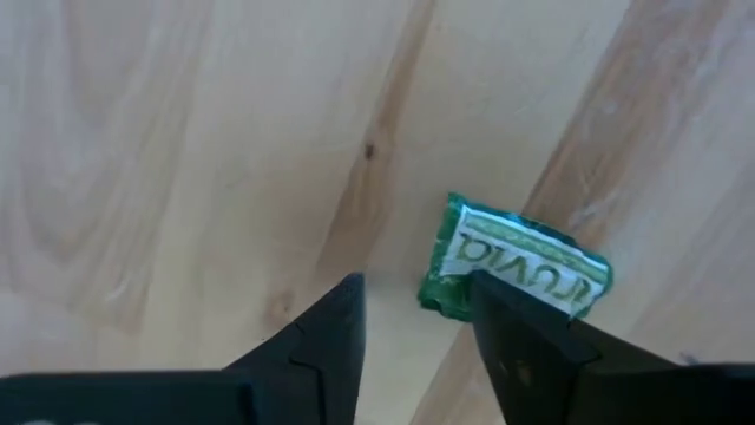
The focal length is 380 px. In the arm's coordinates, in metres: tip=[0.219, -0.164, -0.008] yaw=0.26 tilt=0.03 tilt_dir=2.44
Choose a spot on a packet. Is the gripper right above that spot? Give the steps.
Packet: at (514, 270)
Going straight down, the gripper lands at: (416, 283)
Gap right in the picture ≈ 0.026 m
Gap up in the picture ≈ 0.007 m
Picture right, in the arm's axes = (cos(yaw), sin(yaw)) = (cos(0.26), sin(0.26)) = (0.966, 0.257)
Picture up, in the arm's axes = (-sin(yaw), cos(yaw)) = (-0.257, 0.966)
Move = gap right * picture right + gap up * picture up = 0.026 * (0.966, 0.257) + 0.007 * (-0.257, 0.966) = (0.023, 0.013) m
New position = tip + move = (0.219, -0.164) + (0.023, 0.013) = (0.242, -0.151) m
Distance to move = sqrt(0.023^2 + 0.013^2) = 0.026 m
Lined up (within 0.02 m)? 0.026 >= 0.02, so no
